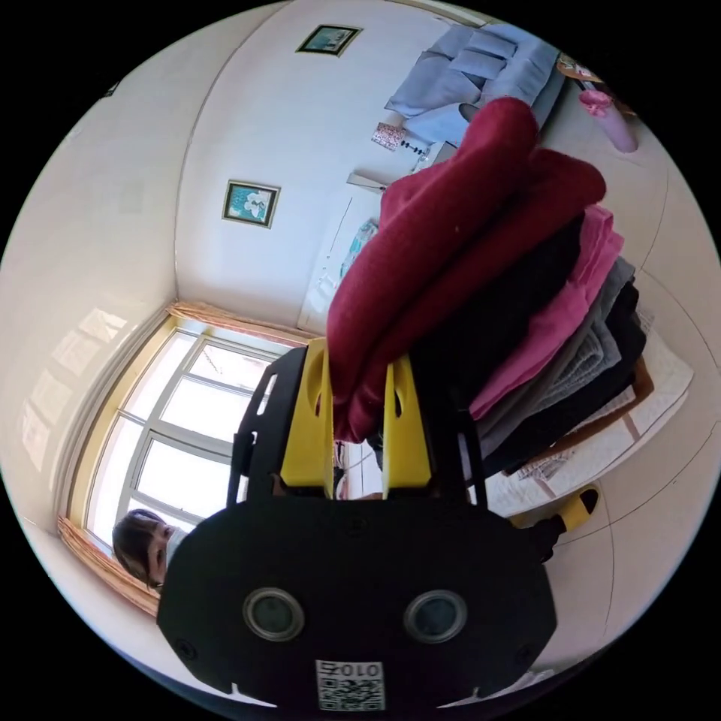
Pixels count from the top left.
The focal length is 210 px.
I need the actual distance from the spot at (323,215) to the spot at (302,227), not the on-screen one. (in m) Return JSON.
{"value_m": 0.30}

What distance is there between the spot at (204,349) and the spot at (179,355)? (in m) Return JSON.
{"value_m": 0.41}

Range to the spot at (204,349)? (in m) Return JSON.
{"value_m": 2.71}

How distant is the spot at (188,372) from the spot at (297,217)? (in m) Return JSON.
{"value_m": 2.44}

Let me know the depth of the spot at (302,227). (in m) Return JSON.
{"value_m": 2.08}

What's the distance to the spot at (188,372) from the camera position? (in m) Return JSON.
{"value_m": 2.30}

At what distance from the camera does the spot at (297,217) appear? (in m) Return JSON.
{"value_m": 1.99}

